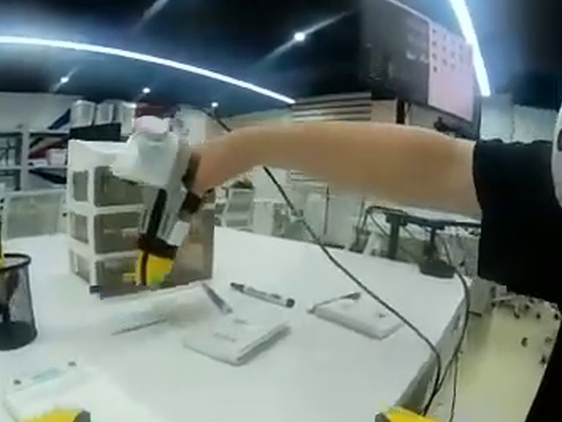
I'd like to know how much farther point (69, 89) is than point (483, 397) from where the camera is. Use metres. No need to be exact. Format: JSON

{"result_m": 3.1}

Is point (288, 54) nearer the camera than point (343, 240) is? Format: JSON

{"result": true}

Distance of point (5, 153) from the lens? Use metres. No need to be exact. Format: JSON

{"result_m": 3.6}

I need to know: is point (242, 299) over 1 meter from the camera? Format: JSON

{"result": false}

How far do you reckon point (5, 153) is from point (483, 397)? Use metres. No need to be exact. Format: JSON

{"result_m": 5.9}

